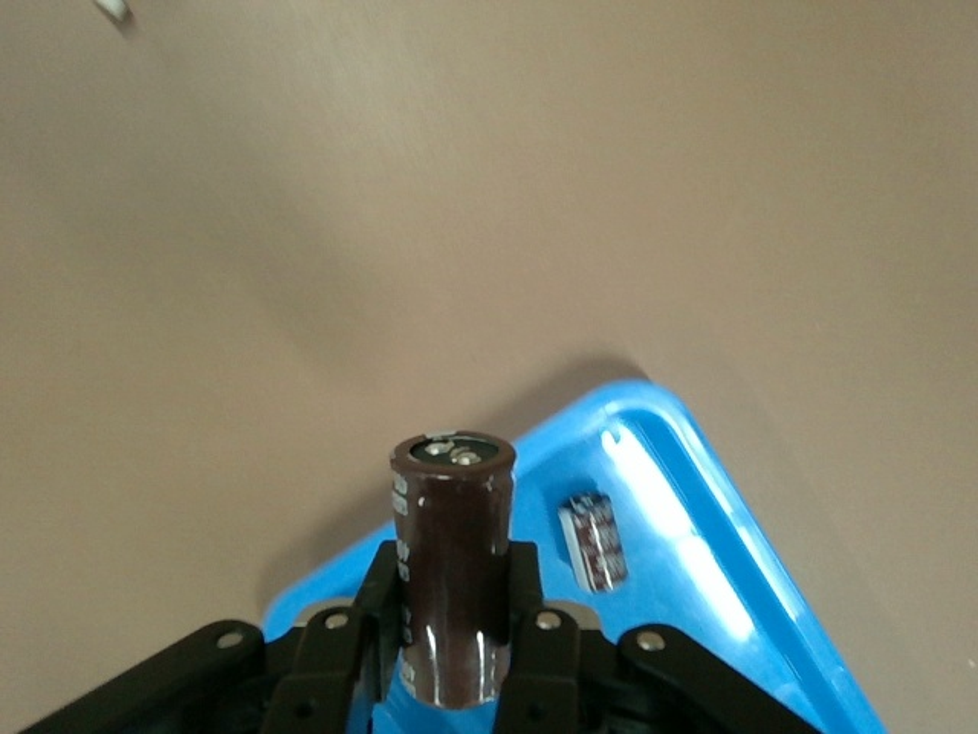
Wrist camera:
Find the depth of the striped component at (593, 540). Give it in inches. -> The camera is 12.3 in from the striped component at (593, 540).
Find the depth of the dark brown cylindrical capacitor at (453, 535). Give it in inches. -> The camera is 5.1 in from the dark brown cylindrical capacitor at (453, 535).
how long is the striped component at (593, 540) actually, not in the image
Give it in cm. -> Best guess, 5.5 cm.
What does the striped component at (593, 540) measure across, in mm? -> Around 29 mm across.
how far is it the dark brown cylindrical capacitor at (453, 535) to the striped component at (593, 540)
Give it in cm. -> I'd say 20.2 cm.
